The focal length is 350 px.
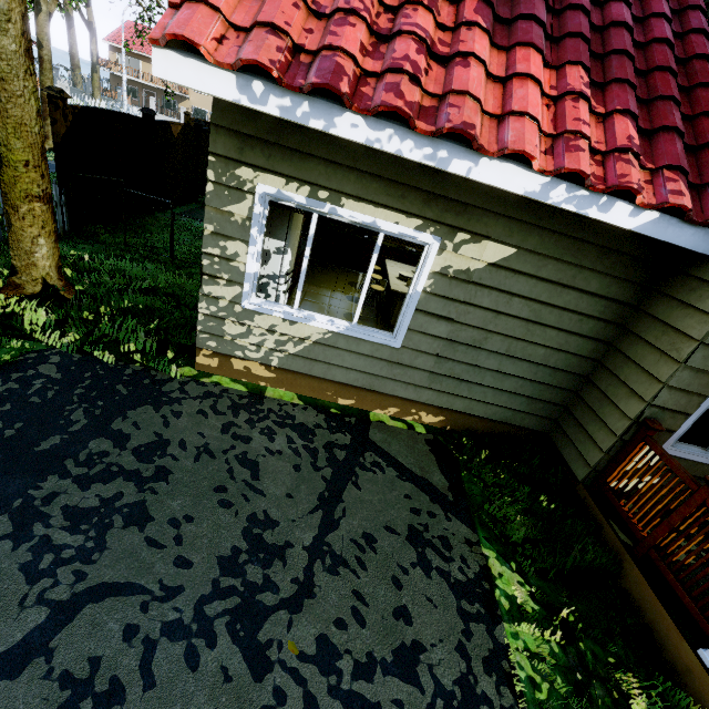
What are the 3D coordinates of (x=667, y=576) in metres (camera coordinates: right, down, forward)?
(2.85, 2.03, 3.23)

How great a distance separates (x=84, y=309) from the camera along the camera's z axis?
502 cm

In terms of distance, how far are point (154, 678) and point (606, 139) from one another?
5.41 metres

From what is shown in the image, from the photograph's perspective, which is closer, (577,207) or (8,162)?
(577,207)

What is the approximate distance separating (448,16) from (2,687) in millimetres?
5982

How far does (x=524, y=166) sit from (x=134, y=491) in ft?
14.4

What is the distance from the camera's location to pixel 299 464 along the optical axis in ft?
12.5

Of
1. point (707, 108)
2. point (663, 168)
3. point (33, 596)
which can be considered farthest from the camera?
point (707, 108)

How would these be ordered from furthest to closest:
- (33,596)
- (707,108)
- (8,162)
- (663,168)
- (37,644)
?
(8,162) > (707,108) > (663,168) > (33,596) > (37,644)

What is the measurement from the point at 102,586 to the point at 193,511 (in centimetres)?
75

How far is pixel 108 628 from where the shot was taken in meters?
2.29

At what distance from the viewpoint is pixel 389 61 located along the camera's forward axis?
2.96 meters

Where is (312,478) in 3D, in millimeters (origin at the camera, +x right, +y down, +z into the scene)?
(-436, 1297, 3723)

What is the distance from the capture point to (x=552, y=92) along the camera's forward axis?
3.31 meters

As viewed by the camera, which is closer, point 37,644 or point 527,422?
point 37,644

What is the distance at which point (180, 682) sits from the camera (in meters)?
2.18

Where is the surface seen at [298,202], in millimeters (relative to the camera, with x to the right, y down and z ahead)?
(-582, -1584, 3688)

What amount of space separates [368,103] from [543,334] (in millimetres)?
3189

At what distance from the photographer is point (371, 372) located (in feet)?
15.3

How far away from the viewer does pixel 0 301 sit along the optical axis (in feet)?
15.1

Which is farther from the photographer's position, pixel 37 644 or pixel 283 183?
pixel 283 183

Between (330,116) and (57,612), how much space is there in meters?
4.06

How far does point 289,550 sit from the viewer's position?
3.03m
